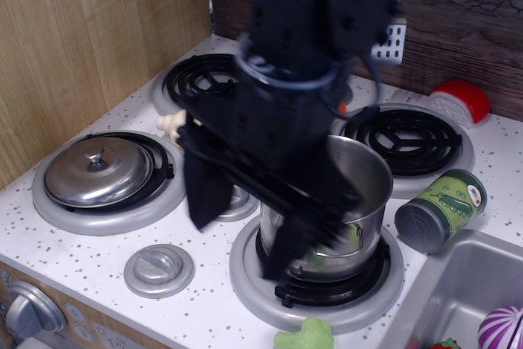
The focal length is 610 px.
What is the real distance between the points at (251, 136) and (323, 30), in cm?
5.7
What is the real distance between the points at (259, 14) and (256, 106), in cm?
3.7
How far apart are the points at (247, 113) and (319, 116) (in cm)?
3.4
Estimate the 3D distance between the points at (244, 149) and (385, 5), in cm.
8.3
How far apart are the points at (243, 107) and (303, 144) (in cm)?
3.4
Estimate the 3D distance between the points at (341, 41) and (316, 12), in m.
0.015
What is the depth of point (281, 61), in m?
0.229
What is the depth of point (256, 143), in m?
0.260
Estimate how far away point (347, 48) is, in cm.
22.7
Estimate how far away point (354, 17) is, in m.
0.217
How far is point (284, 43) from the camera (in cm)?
22.4
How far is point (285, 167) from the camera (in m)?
0.264
